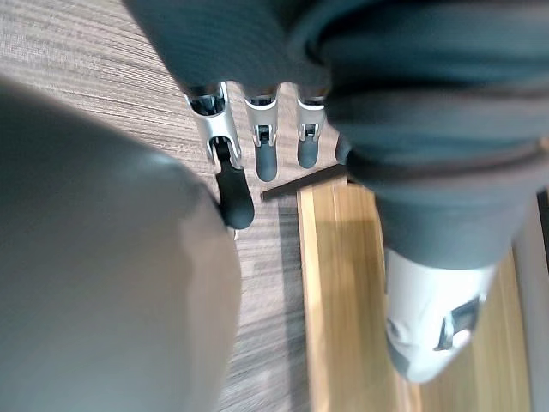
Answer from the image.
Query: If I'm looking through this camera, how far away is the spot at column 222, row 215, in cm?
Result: 10.5
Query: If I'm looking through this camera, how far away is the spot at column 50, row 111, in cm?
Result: 6.1
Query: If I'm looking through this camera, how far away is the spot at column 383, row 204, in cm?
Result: 6.2
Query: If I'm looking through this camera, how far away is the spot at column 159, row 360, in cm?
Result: 6.8
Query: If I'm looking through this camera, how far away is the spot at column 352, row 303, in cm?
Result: 50.2
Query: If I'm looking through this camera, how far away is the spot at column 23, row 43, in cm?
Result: 33.6
